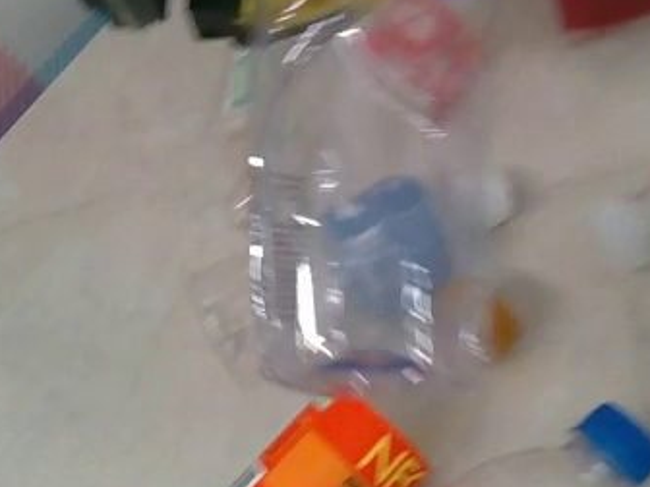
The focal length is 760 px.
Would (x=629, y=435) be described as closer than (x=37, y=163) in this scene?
Yes

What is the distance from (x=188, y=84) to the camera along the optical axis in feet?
1.925

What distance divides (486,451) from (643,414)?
68mm

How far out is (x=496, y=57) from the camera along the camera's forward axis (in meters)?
0.457

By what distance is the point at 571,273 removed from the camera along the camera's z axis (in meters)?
0.357

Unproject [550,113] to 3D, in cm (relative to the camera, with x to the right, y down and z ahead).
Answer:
(12.4, -7.2, 41.5)

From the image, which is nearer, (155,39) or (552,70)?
(552,70)

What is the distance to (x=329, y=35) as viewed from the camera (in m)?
0.181

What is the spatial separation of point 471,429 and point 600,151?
160 millimetres

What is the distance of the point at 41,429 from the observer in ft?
1.500

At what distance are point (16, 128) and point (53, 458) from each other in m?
0.340

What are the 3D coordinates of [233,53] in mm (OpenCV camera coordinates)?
(-69, -145, 584)

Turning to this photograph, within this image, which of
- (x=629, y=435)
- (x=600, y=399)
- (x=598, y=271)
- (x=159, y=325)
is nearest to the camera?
(x=629, y=435)

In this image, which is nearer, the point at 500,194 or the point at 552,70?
the point at 500,194

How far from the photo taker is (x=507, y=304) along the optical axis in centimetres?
36.1

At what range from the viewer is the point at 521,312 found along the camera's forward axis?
35.8 centimetres

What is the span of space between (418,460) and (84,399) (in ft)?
0.783

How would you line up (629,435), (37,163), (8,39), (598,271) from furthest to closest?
(8,39) → (37,163) → (598,271) → (629,435)

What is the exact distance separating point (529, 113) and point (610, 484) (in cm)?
22.3

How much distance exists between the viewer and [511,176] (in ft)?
1.326

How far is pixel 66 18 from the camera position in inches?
29.19

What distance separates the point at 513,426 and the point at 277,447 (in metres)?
0.105

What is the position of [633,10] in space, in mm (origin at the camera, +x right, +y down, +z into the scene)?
(167, -126, 407)
